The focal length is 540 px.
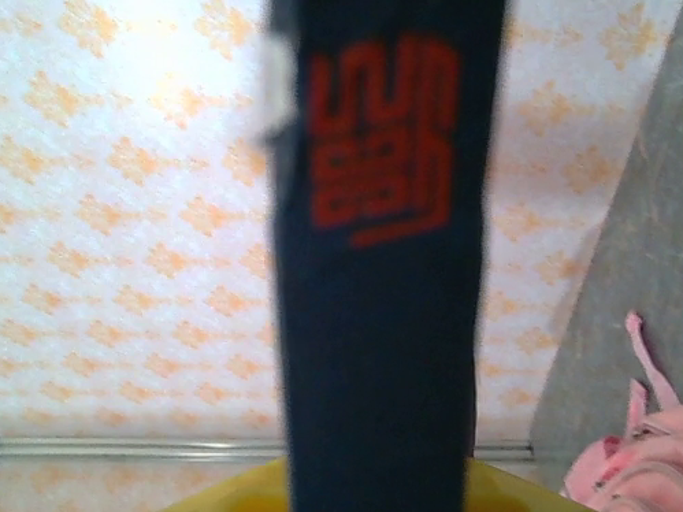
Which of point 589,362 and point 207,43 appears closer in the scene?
point 207,43

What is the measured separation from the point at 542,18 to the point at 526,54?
0.110ft

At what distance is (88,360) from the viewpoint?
2.723ft

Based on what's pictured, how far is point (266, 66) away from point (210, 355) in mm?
456

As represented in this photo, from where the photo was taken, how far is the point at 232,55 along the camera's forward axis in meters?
0.512

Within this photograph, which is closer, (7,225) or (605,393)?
(605,393)

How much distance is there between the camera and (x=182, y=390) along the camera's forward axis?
870mm

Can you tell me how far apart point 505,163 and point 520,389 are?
0.420 m

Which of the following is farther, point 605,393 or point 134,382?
point 134,382

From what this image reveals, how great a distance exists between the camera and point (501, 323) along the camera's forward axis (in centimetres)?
73.2

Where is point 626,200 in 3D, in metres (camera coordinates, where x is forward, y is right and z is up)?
(0.543, 0.300, 0.059)

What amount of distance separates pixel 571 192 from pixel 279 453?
0.660 metres

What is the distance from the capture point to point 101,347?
0.806 metres

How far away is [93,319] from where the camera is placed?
30.24 inches

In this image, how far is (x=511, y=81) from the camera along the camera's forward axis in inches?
19.99

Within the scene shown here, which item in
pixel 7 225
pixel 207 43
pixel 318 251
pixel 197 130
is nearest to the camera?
pixel 318 251

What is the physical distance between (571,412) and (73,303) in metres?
0.688

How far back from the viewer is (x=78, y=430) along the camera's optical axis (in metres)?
0.960

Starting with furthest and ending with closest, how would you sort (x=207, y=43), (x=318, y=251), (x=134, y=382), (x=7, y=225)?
(x=134, y=382)
(x=7, y=225)
(x=207, y=43)
(x=318, y=251)

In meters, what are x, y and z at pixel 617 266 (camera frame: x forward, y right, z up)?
(0.559, 0.300, -0.011)

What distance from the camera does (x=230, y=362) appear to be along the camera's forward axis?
818mm

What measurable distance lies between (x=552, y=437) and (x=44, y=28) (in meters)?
0.796

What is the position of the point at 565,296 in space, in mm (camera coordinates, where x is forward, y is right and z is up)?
(688, 298, -54)
